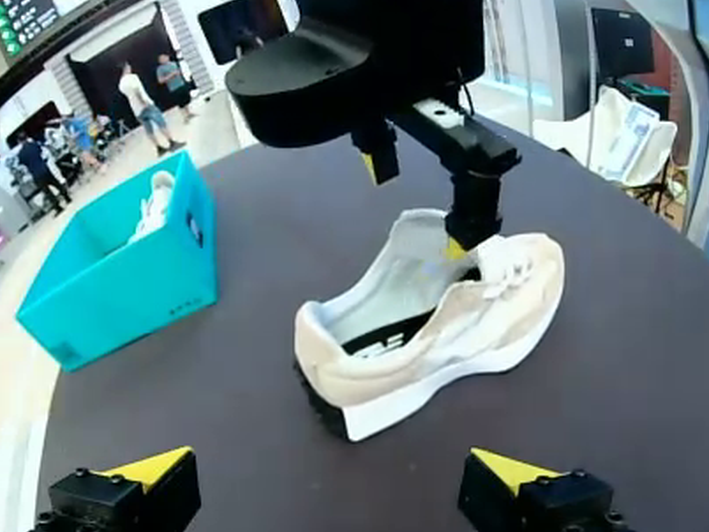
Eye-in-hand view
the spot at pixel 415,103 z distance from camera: 15.3 cm
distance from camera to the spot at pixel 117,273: 41.0 cm
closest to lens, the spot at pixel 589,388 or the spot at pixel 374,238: the spot at pixel 589,388
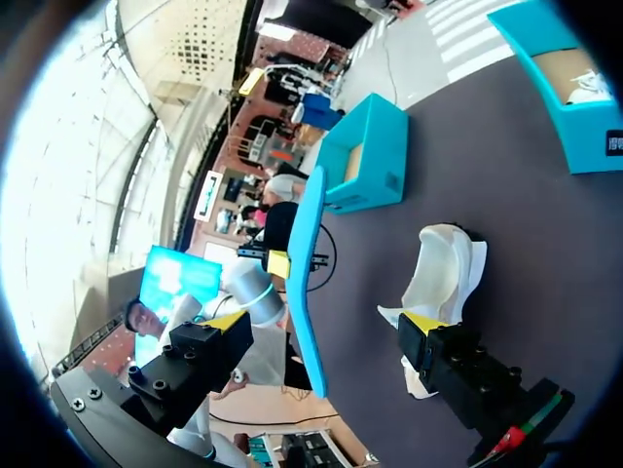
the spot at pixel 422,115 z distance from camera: 45.4 cm
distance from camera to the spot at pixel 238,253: 27.9 cm
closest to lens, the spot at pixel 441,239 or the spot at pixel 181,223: the spot at pixel 441,239
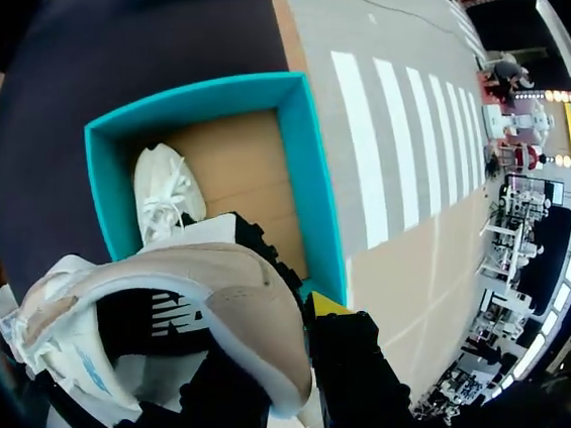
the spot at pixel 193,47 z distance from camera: 29.5 cm
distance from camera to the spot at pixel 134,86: 27.3 cm
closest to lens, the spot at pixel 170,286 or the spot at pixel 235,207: the spot at pixel 170,286
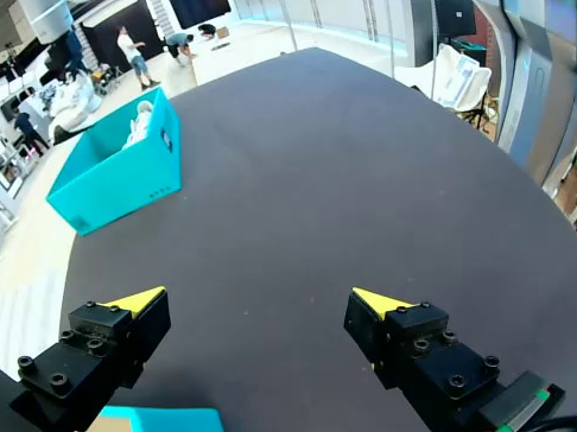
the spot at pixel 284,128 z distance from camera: 54.4 cm
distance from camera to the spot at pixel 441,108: 49.3 cm
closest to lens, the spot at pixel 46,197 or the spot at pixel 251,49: the spot at pixel 46,197
